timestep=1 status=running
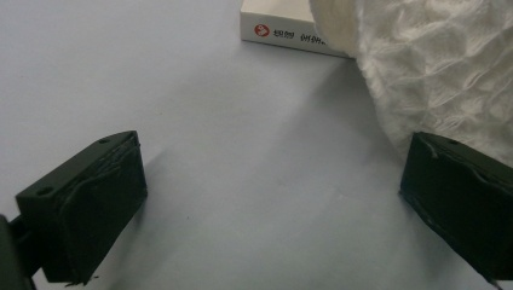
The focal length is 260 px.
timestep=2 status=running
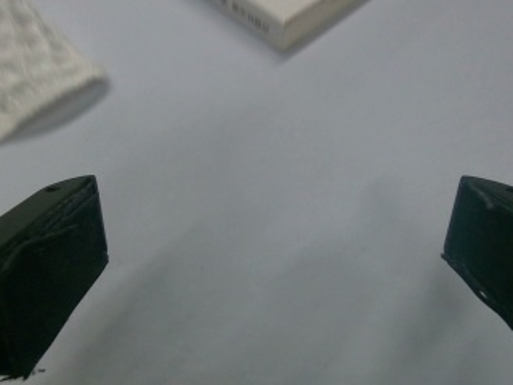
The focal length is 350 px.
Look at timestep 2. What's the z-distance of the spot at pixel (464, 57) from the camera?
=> It's about 0.159m away.
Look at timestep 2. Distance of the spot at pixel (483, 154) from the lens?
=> 0.136m or so.
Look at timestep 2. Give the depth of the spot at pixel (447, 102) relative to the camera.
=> 0.148m.
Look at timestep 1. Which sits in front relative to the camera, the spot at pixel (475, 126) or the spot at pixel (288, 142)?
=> The spot at pixel (475, 126), it seems.
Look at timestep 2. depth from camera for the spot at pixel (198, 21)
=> Approximately 0.168m.
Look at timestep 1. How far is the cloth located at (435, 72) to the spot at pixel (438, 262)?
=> About 0.062m apart.
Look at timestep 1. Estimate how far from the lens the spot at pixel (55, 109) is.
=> Depth: 0.107m.
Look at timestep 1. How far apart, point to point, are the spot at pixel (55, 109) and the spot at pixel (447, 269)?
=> Approximately 0.157m.
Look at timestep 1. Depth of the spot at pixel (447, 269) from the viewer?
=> 0.086m, roughly.
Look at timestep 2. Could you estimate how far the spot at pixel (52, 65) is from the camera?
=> That's 0.145m.
